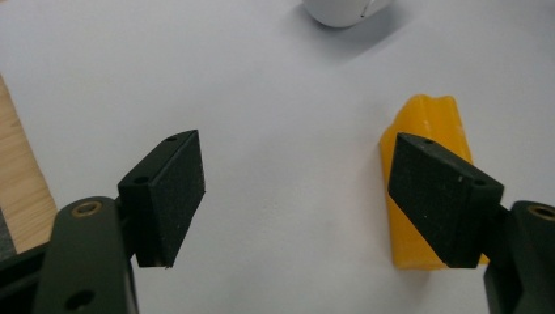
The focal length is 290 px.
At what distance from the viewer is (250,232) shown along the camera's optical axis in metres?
0.208

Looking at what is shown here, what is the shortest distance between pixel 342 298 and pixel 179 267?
11.3 cm

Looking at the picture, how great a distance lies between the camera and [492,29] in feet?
1.062

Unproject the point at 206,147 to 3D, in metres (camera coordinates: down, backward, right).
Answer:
(-0.008, -0.235, -0.059)

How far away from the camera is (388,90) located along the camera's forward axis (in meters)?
0.275

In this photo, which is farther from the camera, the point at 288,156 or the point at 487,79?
the point at 487,79

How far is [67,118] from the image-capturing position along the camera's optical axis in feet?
0.778

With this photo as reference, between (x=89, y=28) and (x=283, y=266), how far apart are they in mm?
294

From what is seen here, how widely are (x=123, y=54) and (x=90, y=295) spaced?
27.9 cm

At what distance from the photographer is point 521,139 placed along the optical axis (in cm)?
26.2

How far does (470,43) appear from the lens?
1.020 ft

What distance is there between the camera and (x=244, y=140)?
240 millimetres

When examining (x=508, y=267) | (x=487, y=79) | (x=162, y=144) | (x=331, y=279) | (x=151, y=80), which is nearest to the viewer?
(x=508, y=267)

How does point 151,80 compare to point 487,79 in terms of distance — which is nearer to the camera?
point 151,80

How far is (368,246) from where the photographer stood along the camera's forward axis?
0.209 meters

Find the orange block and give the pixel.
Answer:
(420, 131)

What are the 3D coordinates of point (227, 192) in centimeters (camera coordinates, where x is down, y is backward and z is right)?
(2.8, -22.0, -3.9)

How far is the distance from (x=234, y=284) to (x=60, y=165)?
16.3 centimetres
